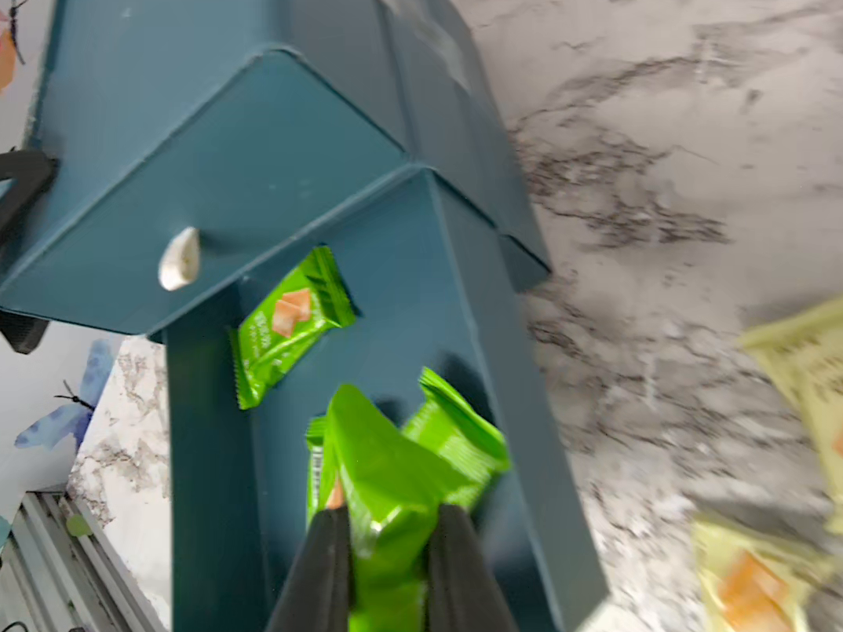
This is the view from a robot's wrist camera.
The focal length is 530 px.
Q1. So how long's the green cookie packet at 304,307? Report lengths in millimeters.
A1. 85 millimeters

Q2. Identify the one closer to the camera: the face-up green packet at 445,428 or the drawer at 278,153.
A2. the drawer

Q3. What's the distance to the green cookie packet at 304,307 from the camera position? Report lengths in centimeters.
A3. 29.6 centimeters

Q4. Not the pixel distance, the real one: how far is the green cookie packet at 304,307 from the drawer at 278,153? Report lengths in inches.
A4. 5.0 inches

